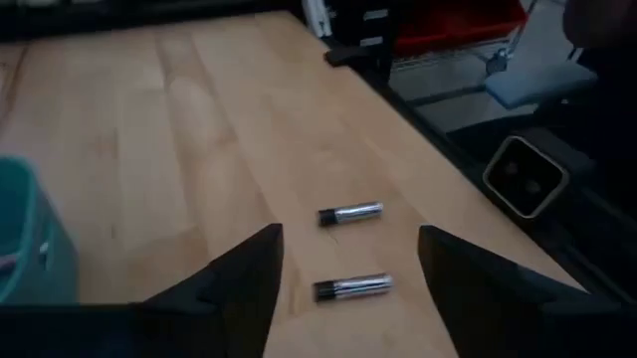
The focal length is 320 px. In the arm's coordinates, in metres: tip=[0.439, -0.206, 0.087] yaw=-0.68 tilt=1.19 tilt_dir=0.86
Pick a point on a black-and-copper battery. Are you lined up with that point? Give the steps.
Black-and-copper battery: at (359, 286)
Going straight down, the gripper lands at: (331, 339)
Gap right in the image ≈ 0.015 m
Gap up in the image ≈ 0.026 m
Image right, in the arm's axes = (cos(yaw), sin(yaw)) = (cos(-0.68), sin(-0.68)) = (0.778, -0.629)
Image up, in the arm's axes = (-sin(yaw), cos(yaw)) = (0.629, 0.778)
Move = gap right × image right + gap up × image up = 0.015 × (0.778, -0.629) + 0.026 × (0.629, 0.778) = (0.028, 0.011) m
Target = tip + move = (0.439, -0.206) + (0.028, 0.011) = (0.467, -0.195) m
Length of the move = √(0.028² + 0.011²) = 0.030 m
Lined up (within 0.02 m)? 0.030 ≥ 0.02, so no
